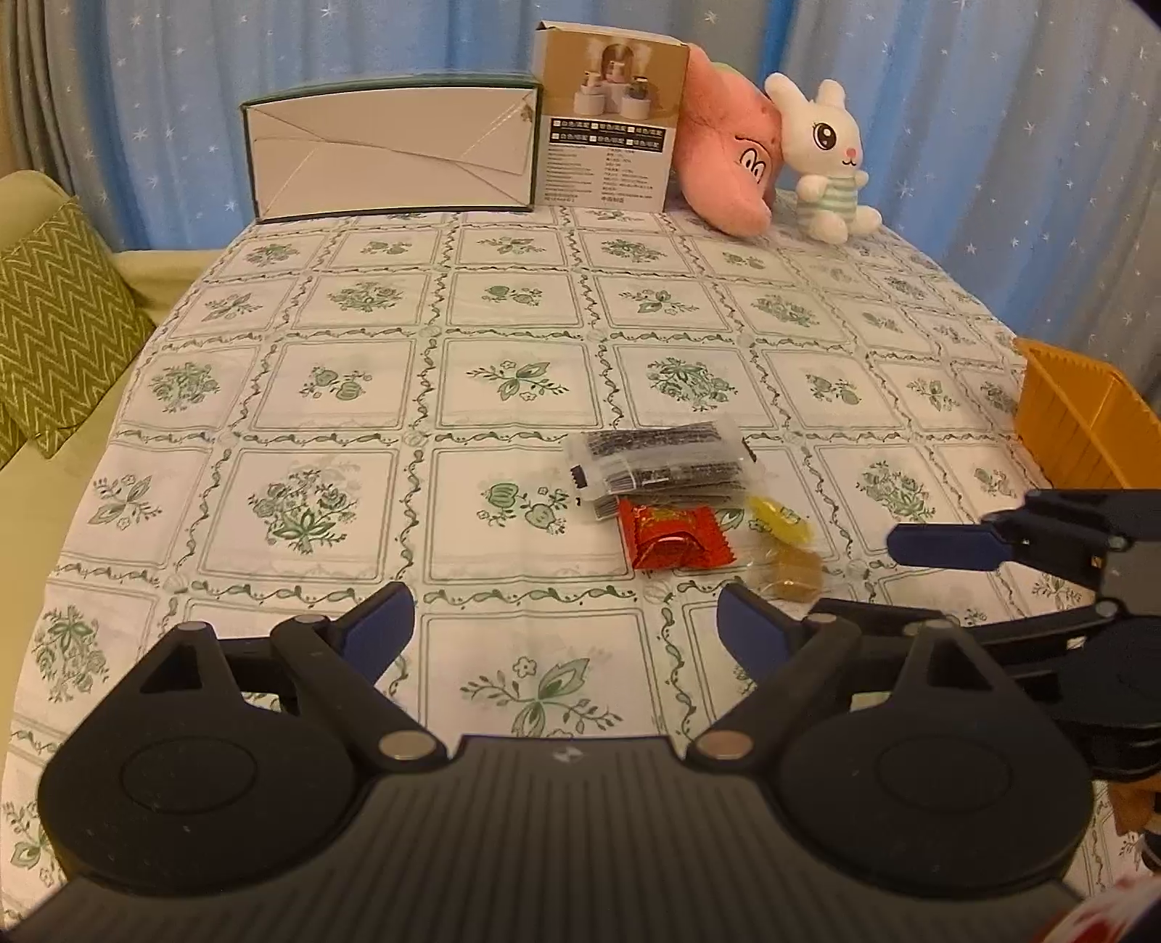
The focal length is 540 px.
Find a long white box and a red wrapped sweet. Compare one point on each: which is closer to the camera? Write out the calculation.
Long white box: at (392, 153), depth ~ 41.0 cm
Red wrapped sweet: at (672, 541), depth ~ 20.8 cm
Depths: 20.8 < 41.0
Closer to the camera: red wrapped sweet
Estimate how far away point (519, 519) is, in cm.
22.9
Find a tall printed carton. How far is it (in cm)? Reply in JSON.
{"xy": [610, 117], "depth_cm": 43.1}
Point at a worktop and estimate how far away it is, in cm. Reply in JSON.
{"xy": [349, 407], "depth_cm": 26.7}
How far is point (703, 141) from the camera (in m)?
0.467
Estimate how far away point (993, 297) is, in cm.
72.7
